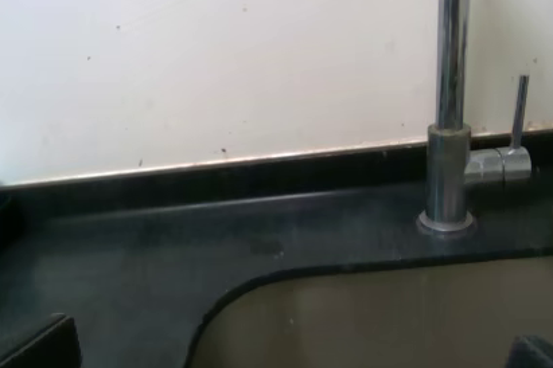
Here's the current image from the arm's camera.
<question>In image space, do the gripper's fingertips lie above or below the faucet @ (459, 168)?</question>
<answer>In the frame, the gripper's fingertips are below the faucet @ (459, 168).</answer>
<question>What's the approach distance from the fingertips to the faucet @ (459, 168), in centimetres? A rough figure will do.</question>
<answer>27 cm or so.</answer>
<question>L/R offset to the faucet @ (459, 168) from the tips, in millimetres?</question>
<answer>About 125 mm right, I think.</answer>
